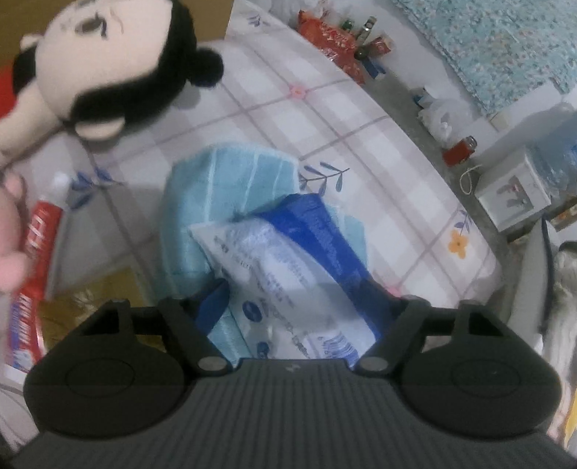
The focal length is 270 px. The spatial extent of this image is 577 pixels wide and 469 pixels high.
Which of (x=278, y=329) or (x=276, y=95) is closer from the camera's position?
(x=278, y=329)

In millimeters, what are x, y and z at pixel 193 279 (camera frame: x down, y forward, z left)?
(27, 151, 56)

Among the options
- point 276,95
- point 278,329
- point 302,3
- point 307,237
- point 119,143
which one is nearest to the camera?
point 278,329

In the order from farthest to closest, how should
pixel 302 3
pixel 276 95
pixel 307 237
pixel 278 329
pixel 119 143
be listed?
pixel 302 3 > pixel 276 95 > pixel 119 143 > pixel 307 237 > pixel 278 329

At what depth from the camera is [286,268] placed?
5.61 inches

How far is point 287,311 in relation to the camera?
0.14m

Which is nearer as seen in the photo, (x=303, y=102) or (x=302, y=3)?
(x=303, y=102)

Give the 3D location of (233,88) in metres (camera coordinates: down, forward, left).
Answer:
(-0.160, 0.264, 0.061)

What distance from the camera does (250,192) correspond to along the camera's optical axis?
0.592ft

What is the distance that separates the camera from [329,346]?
0.13 meters

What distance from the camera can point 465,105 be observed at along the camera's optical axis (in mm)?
1174

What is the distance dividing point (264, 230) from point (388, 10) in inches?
68.37

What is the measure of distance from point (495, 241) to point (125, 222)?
60.08 inches

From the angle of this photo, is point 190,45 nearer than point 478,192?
Yes

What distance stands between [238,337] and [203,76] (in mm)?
185

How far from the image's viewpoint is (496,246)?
1.11 m

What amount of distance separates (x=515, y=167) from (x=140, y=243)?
1.48 meters

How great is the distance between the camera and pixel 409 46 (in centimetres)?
119.6

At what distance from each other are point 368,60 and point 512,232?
1255 mm

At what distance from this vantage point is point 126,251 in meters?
0.17

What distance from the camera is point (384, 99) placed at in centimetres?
118.2

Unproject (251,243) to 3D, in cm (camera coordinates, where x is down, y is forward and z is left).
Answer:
(0.5, 14.6, 2.0)

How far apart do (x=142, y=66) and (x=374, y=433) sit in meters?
0.21
